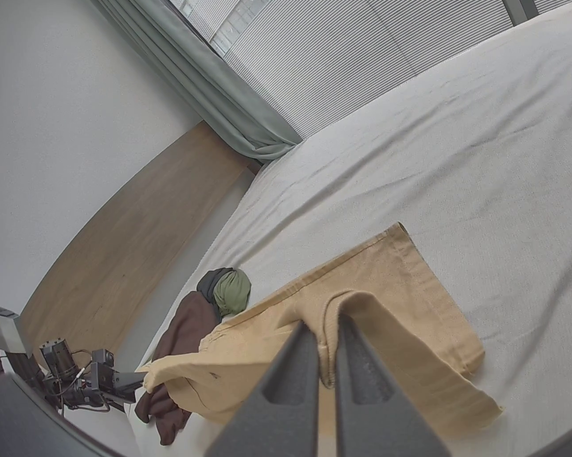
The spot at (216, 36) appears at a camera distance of one hundred one centimetres.
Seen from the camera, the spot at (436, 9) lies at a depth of fifty-five centimetres.
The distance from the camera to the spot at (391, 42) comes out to seventy-three centimetres.
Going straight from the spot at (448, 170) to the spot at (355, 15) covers ninety-one centimetres.
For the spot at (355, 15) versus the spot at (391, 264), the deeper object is the spot at (355, 15).
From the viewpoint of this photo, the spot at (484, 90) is thirty-four centimetres away.
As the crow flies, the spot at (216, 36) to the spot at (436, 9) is one hundred fourteen centimetres.
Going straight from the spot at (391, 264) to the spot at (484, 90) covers forty-eight centimetres.
